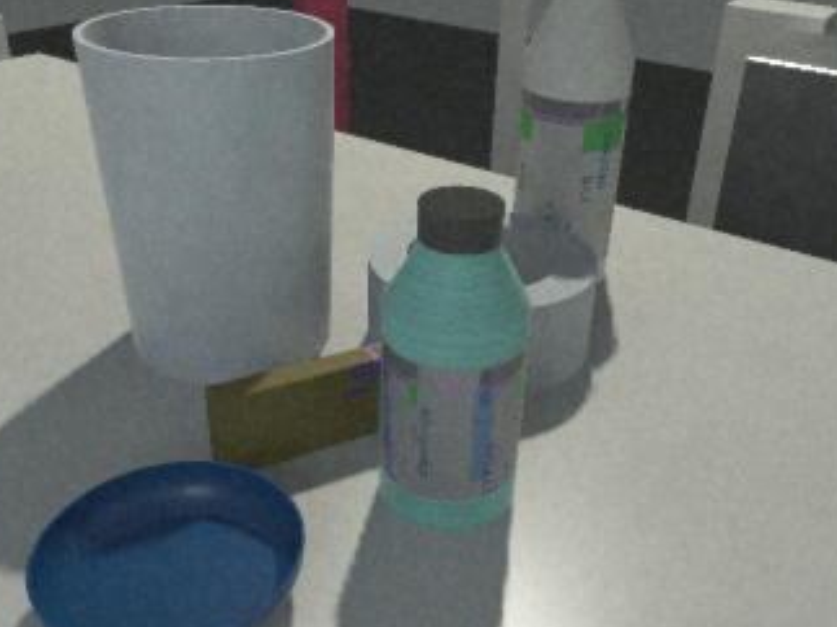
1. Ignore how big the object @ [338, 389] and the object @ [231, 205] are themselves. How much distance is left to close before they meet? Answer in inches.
1.9 inches.
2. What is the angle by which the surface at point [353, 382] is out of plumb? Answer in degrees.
1 deg.
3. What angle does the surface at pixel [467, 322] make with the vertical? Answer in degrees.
30 deg.
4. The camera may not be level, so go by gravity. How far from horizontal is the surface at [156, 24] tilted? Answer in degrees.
88 deg.
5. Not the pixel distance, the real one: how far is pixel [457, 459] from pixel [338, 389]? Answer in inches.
2.8 inches.
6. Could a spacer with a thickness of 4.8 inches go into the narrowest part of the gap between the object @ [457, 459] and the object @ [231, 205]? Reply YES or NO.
NO.
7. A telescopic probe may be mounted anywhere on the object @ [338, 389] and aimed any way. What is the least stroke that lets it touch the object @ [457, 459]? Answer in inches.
0.6 inches.
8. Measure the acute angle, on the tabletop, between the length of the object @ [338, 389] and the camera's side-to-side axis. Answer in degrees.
28 deg.
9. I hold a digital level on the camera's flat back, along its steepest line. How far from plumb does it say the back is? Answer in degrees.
29 deg.
